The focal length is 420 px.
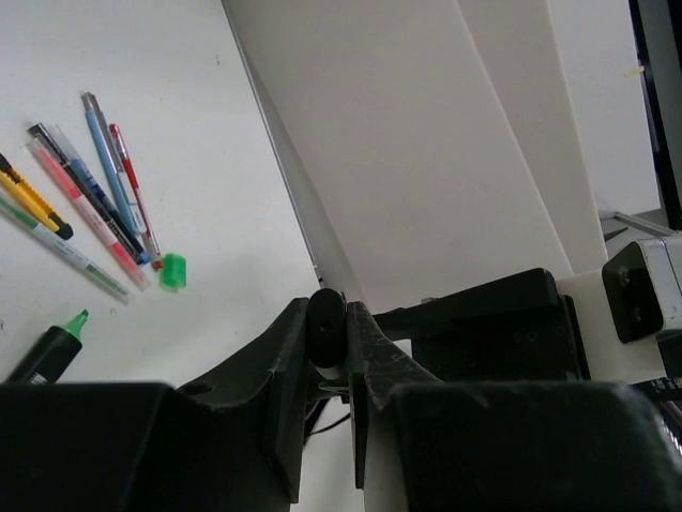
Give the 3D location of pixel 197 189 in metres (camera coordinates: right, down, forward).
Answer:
(-0.182, -0.085, 0.533)

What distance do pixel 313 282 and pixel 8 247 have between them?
0.540 meters

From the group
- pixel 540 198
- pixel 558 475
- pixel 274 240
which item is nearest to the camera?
pixel 558 475

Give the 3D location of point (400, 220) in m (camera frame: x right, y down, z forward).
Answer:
(0.123, -0.073, 0.862)

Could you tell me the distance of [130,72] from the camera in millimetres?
474

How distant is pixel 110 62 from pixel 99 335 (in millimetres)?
295

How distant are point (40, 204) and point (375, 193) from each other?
24.46 inches

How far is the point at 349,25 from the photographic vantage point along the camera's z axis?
80.5cm

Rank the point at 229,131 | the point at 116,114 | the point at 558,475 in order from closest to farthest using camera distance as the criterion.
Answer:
the point at 558,475 → the point at 116,114 → the point at 229,131

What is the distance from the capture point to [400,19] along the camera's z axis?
786 mm

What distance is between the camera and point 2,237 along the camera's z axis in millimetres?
297

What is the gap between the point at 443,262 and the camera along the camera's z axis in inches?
34.22

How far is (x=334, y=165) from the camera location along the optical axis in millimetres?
863

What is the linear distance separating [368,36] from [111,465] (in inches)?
34.98

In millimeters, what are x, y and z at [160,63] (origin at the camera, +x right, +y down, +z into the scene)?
(-229, -243, 531)

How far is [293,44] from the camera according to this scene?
0.832m

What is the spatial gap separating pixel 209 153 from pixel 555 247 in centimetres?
68.7

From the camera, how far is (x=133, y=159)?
441mm

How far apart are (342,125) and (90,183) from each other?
0.560m

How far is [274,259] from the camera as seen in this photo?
678 millimetres

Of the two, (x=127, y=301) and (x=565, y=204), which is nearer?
(x=127, y=301)

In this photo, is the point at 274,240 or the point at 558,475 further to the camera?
the point at 274,240

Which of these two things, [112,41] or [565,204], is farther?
[565,204]
